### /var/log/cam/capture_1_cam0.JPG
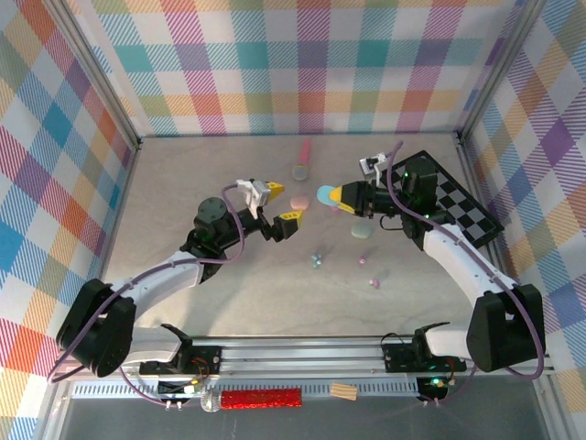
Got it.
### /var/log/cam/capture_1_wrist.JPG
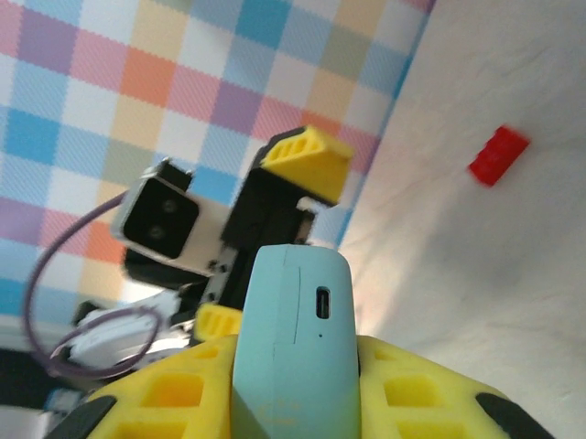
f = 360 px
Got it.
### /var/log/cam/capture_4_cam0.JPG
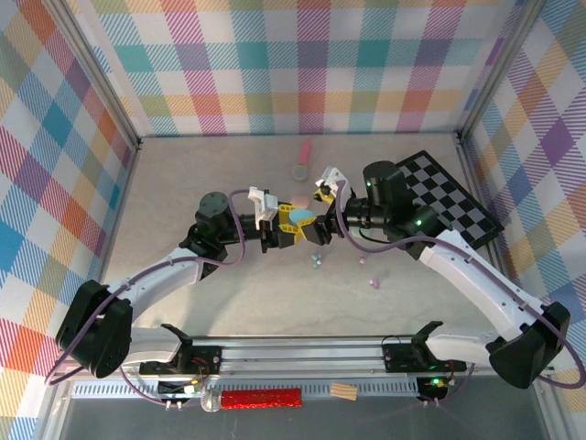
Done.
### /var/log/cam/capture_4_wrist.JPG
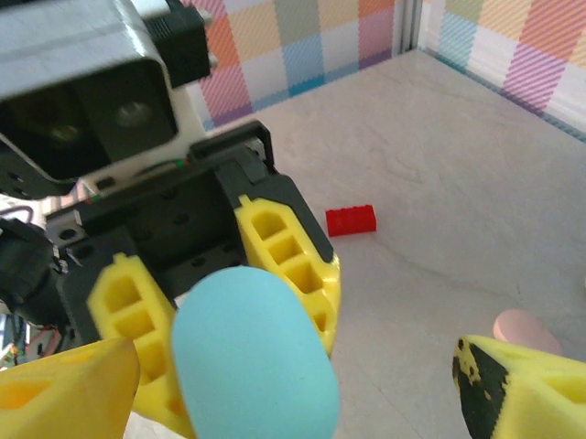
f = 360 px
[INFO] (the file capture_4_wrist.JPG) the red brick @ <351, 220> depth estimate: 47.1 cm
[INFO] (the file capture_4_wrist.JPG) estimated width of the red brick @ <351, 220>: 3.8 cm
